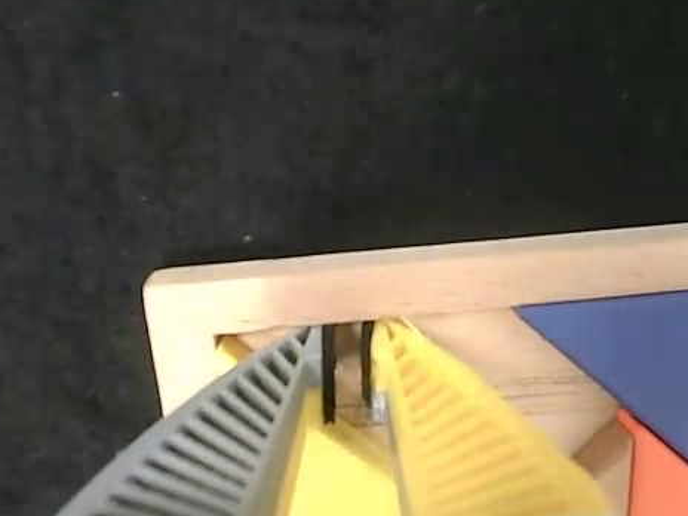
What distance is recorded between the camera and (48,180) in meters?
0.129

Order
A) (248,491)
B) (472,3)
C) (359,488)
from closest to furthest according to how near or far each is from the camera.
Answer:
1. (248,491)
2. (472,3)
3. (359,488)

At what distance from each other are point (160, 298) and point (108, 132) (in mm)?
32

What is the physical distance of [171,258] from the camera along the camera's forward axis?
0.135 meters

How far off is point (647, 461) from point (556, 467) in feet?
0.221

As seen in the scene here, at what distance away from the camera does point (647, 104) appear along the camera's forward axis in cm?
12.5

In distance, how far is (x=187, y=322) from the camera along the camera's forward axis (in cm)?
13.1

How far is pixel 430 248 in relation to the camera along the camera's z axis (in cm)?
13.3

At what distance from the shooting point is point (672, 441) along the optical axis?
14.2cm

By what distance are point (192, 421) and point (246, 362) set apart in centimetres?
1.6

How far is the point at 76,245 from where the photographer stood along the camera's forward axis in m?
0.134

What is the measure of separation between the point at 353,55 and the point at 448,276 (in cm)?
4.5

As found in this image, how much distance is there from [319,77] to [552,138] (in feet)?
0.150

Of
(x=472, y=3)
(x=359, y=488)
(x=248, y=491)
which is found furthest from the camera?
(x=359, y=488)

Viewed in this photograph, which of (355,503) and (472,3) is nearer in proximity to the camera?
(472,3)

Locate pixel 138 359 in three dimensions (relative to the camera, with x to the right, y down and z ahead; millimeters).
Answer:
(-42, 21, 142)

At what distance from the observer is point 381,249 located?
0.439ft

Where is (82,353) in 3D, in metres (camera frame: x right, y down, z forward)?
(-0.054, 0.020, 0.141)

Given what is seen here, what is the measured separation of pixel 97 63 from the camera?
12.2 centimetres

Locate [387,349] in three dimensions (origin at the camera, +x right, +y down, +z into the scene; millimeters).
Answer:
(8, 16, 120)

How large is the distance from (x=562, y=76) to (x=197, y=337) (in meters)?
0.085

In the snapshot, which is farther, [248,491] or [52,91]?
[52,91]
